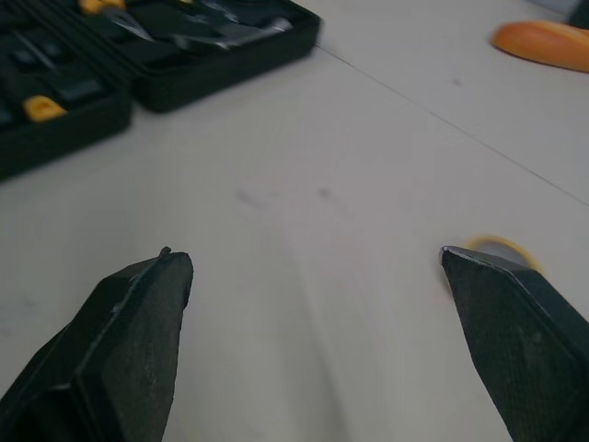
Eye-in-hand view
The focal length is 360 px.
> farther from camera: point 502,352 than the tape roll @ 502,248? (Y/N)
N
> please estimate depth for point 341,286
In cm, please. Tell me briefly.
The depth of point 341,286 is 19 centimetres.
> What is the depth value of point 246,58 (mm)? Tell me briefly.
The camera sees point 246,58 at a depth of 292 millimetres.
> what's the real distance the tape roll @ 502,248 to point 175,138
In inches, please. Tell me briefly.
A string stretched from the tape roll @ 502,248 to point 175,138 would measure 9 inches.
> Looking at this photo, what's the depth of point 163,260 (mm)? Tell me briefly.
Point 163,260 appears at a camera distance of 84 millimetres.
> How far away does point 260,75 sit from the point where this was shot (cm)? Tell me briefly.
The depth of point 260,75 is 31 centimetres.
